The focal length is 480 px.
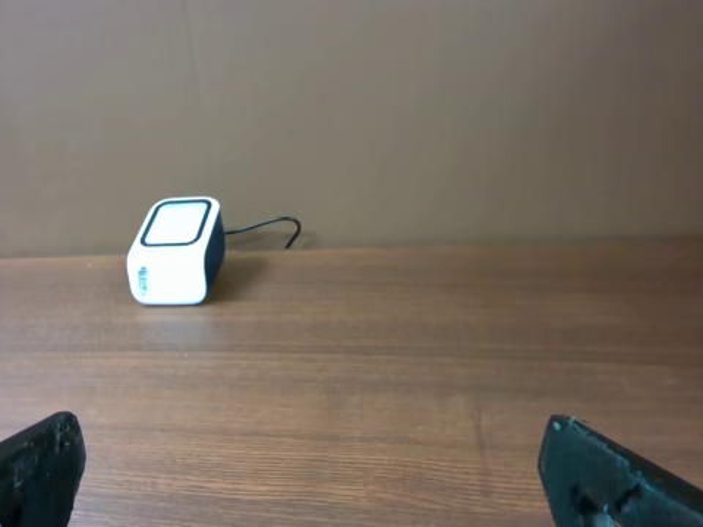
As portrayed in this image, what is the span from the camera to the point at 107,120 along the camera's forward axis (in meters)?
0.58

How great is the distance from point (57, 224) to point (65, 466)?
67.8 centimetres

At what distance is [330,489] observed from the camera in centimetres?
29.7

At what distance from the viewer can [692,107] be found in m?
0.55

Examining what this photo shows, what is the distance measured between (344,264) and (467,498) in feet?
1.10

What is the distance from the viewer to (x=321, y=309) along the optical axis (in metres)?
0.49

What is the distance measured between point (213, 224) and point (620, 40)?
1.564 ft

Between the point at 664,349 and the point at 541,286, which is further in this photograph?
the point at 541,286

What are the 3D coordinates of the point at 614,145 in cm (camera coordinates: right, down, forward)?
(30.0, -13.5, 56.8)

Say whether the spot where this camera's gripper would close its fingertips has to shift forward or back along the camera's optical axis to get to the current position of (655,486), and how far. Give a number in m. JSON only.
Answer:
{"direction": "back", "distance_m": 0.025}

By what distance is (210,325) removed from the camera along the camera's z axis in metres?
0.47

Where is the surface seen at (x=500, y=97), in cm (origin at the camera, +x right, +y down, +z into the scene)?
(16.6, -18.7, 54.8)

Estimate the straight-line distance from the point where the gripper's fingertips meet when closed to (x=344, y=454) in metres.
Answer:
0.25

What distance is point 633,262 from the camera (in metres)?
0.56

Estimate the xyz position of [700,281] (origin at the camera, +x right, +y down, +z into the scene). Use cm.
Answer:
(35.5, 1.9, 51.2)

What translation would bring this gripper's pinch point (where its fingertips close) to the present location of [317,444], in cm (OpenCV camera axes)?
(-1.6, 9.2, 23.6)

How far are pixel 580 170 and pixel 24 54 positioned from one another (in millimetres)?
686

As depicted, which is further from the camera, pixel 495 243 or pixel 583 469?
pixel 495 243

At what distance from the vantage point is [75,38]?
21.02 inches

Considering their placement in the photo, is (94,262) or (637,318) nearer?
(637,318)

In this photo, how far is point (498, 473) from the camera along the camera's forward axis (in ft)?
1.00

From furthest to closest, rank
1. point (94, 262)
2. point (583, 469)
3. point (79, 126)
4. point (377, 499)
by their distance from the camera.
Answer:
point (94, 262)
point (79, 126)
point (377, 499)
point (583, 469)

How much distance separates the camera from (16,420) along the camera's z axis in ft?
1.17

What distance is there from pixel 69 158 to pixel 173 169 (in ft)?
0.47

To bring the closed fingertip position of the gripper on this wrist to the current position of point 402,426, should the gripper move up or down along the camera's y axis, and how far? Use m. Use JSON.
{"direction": "down", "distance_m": 0.082}

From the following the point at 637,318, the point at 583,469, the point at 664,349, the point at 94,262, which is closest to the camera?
the point at 583,469

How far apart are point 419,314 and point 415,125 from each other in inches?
9.08
